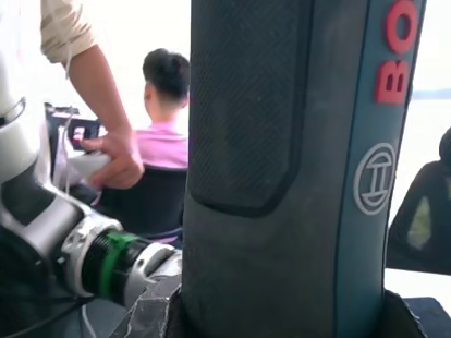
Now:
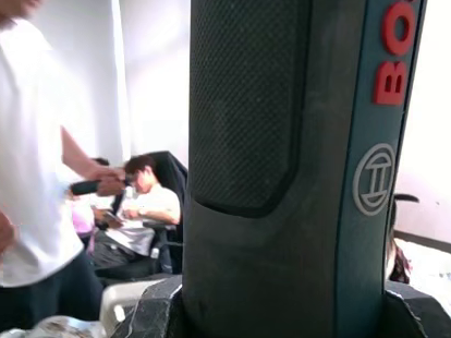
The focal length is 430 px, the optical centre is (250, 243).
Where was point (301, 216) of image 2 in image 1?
moved
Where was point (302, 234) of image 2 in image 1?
moved
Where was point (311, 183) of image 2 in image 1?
moved
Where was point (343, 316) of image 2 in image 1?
on the gripper
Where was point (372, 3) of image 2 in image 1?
on the gripper
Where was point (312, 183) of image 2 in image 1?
moved
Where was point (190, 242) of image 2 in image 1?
on the gripper
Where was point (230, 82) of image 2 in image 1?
on the gripper
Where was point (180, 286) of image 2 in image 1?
on the gripper
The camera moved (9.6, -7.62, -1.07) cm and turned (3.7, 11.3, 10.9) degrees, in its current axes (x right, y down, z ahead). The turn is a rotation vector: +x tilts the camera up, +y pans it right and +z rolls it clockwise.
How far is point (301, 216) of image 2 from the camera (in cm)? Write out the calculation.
Match in image 1: it moved, so can't triangulate
Depth ≈ 6.4 cm
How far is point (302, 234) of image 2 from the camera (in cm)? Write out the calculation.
Match in image 1: it moved, so can't triangulate
Depth ≈ 6.5 cm
